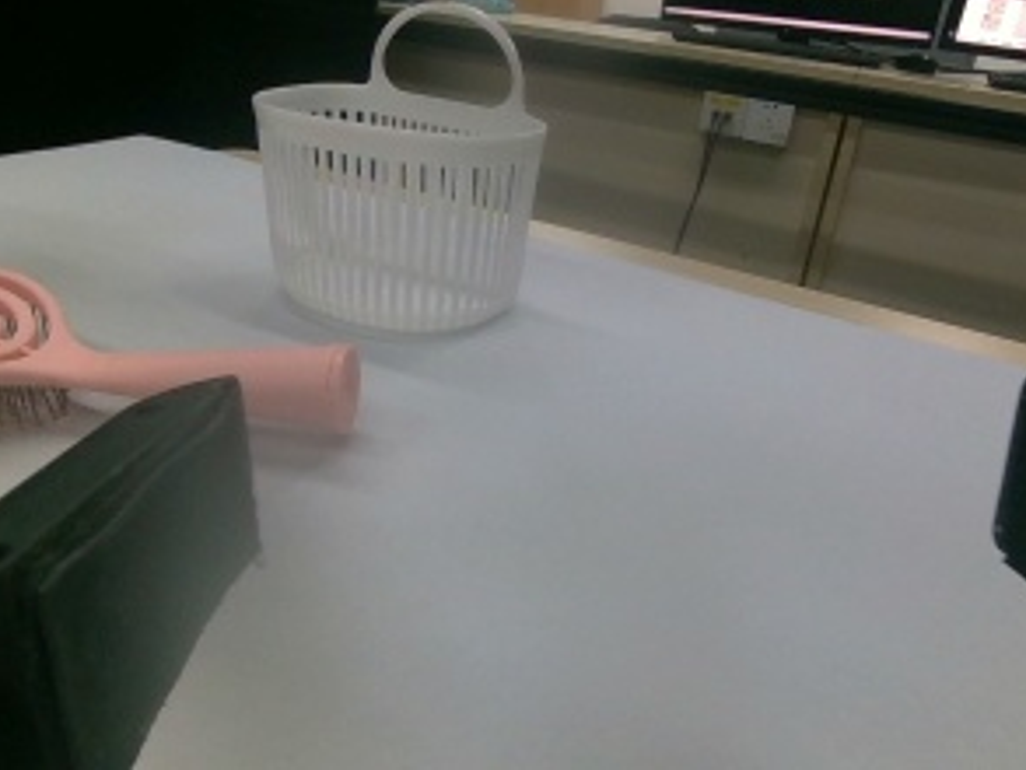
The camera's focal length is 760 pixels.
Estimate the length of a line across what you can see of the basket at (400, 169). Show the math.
Real size ≈ 12.7 cm
Opposite edges: (268, 189), (542, 153)
Size in pixels = √((542 − 268)² + (189 − 153)²) = 276 px
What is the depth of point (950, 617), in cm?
22.3
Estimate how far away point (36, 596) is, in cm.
5.2
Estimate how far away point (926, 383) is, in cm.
36.3
